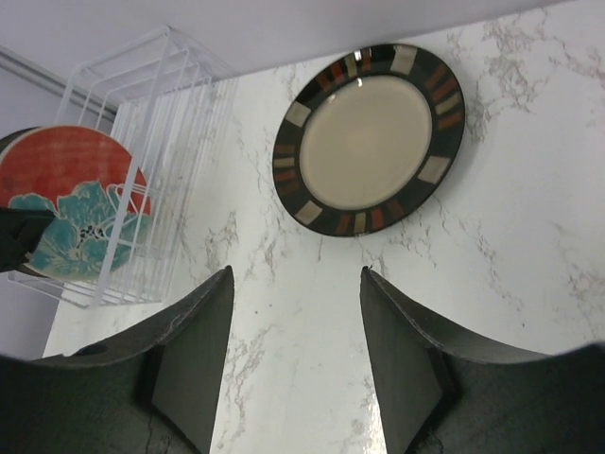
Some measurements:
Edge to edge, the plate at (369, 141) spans 8.7in.
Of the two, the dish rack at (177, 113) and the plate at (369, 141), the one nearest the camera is the plate.
